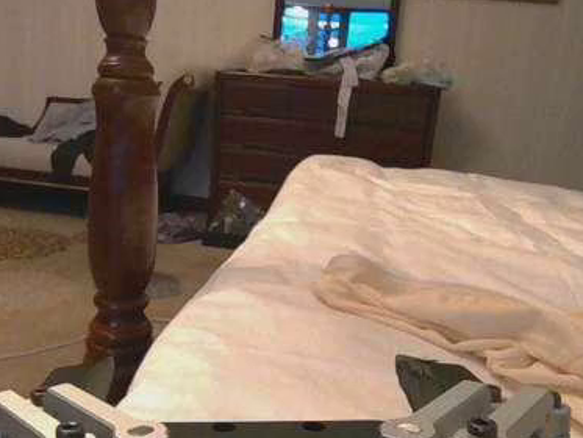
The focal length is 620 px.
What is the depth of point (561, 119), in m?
3.528
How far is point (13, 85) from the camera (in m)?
4.117
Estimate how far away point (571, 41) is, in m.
3.432
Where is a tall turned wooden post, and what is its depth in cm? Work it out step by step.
Location: (124, 180)
Opposite edges: (99, 122), (153, 124)
Apparent size = √((153 − 99)² + (124 − 122)²) = 54 px
Actual size ≈ 7.2 cm
Distance = focal length × actual size ÷ apparent size = 620 × 7.2 ÷ 54 = 82.7 cm
